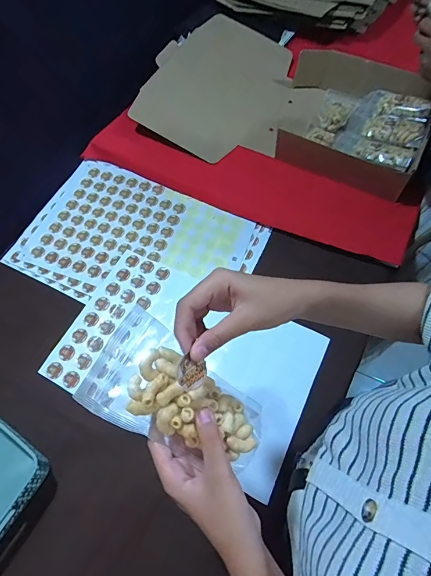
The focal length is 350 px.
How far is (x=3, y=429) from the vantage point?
2.029 feet

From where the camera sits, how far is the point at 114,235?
2.682ft

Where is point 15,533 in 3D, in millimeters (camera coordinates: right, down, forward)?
(-322, 395, 567)

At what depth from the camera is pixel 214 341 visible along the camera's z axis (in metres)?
0.295

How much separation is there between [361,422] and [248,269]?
0.458 m

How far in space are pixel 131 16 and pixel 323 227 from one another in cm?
72.6

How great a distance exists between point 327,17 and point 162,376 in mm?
1216

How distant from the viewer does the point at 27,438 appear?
631 millimetres

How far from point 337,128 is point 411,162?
0.223 metres

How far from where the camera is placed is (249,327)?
29.9 cm

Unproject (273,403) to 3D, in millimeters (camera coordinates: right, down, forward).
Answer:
(106, 210, 639)

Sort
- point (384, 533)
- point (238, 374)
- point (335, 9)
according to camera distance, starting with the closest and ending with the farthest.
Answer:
point (384, 533)
point (238, 374)
point (335, 9)

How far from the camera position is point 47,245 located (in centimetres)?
80.7

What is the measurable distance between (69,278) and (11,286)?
0.167 metres

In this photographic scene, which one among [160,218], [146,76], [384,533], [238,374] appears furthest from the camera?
[146,76]

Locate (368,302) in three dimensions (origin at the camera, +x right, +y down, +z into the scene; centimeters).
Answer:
(15.5, 1.5, 35.5)

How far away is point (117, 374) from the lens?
1.314ft

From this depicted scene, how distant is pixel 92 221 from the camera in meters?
0.836

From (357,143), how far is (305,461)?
0.718 metres

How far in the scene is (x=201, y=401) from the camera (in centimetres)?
32.3

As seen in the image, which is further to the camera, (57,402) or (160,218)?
(160,218)

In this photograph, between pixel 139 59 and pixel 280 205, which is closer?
pixel 139 59

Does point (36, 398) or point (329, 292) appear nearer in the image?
point (329, 292)
